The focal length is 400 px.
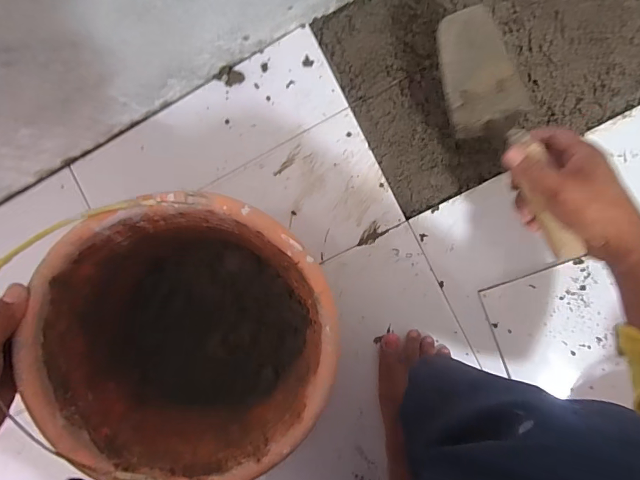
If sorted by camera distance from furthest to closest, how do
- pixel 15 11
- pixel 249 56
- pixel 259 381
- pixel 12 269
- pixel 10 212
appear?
pixel 10 212
pixel 249 56
pixel 259 381
pixel 12 269
pixel 15 11

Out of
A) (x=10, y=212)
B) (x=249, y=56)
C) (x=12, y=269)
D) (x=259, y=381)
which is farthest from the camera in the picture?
(x=10, y=212)

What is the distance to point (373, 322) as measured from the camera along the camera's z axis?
556mm

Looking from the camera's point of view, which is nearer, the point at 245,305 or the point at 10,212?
the point at 245,305

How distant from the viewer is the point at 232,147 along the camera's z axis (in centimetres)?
56.8

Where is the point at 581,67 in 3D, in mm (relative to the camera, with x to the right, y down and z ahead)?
(332, -218, 513)

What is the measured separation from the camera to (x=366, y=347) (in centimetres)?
55.8

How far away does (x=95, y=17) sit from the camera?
14.45 inches

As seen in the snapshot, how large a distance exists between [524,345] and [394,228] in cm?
23.0

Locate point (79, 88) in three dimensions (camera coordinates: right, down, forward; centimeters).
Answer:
(-26.5, -16.7, 44.9)

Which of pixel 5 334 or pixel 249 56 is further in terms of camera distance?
pixel 249 56

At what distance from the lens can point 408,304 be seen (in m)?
0.551

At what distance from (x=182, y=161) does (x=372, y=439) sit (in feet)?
1.568

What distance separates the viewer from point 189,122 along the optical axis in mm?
573

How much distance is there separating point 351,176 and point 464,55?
0.642ft

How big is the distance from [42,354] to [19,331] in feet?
0.106

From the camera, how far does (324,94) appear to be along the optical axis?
55.2 centimetres

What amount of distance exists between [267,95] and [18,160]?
0.333m

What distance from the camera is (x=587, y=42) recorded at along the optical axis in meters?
0.510

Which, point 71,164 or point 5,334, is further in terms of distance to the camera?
point 71,164

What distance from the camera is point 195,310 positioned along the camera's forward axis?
20.58 inches

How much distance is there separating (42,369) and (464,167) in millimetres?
519

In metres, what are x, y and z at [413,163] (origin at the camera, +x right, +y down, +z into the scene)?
(0.127, -0.102, 0.543)
